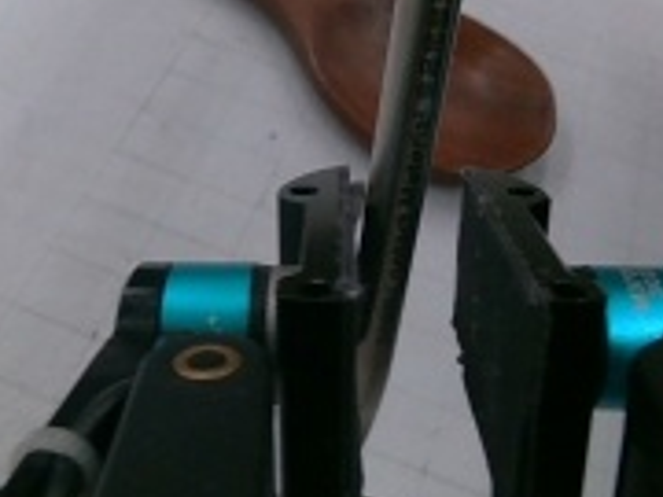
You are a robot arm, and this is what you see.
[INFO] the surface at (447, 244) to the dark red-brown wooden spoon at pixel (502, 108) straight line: 56 mm
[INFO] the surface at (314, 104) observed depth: 274 mm
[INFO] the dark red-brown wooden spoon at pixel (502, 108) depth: 275 mm
